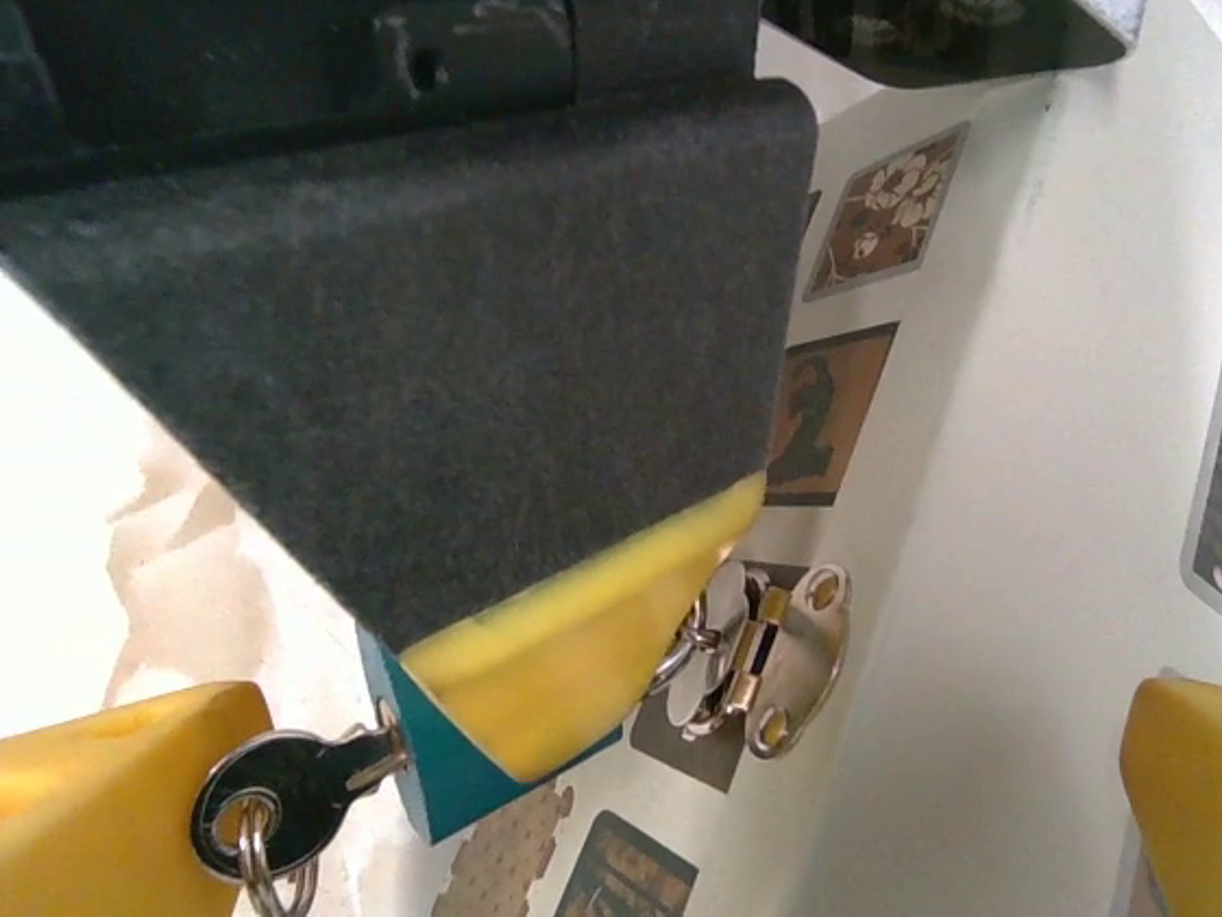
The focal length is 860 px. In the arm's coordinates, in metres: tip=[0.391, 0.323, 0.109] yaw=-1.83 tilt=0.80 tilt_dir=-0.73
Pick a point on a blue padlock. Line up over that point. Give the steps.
Blue padlock: at (443, 774)
Spot straight below the gripper: (662, 716)
Offset right in the picture ≈ -0.026 m
Offset up in the picture ≈ -0.004 m
Picture right, in the arm's axes = (cos(yaw), sin(yaw)) = (cos(-1.83), sin(-1.83)) = (-0.256, -0.967)
Picture up, in the arm's axes = (-sin(yaw), cos(yaw)) = (0.967, -0.256)
Move = offset right × picture right + offset up × picture up = -0.026 × (-0.256, -0.967) + (-0.004) × (0.967, -0.256) = (0.003, 0.026) m
Goal = tip + move = (0.391, 0.323) + (0.003, 0.026) = (0.394, 0.349) m
Length of the move = √(0.003² + 0.026²) = 0.026 m
Lined up already (within 0.02 m)? 0.026 ≥ 0.02, so no
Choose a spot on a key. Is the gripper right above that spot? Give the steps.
Key: at (266, 798)
Spot straight below the gripper: (662, 716)
Offset right in the picture ≈ -0.042 m
Offset up in the picture ≈ -0.005 m
Picture right, in the arm's axes = (cos(yaw), sin(yaw)) = (cos(-1.83), sin(-1.83)) = (-0.256, -0.967)
Picture up, in the arm's axes = (-sin(yaw), cos(yaw)) = (0.967, -0.256)
Move = offset right × picture right + offset up × picture up = -0.042 × (-0.256, -0.967) + (-0.005) × (0.967, -0.256) = (0.006, 0.042) m
Goal = tip + move = (0.391, 0.323) + (0.006, 0.042) = (0.397, 0.365) m
Length of the move = √(0.006² + 0.042²) = 0.042 m
Lined up (within 0.02 m)? 0.042 ≥ 0.02, so no
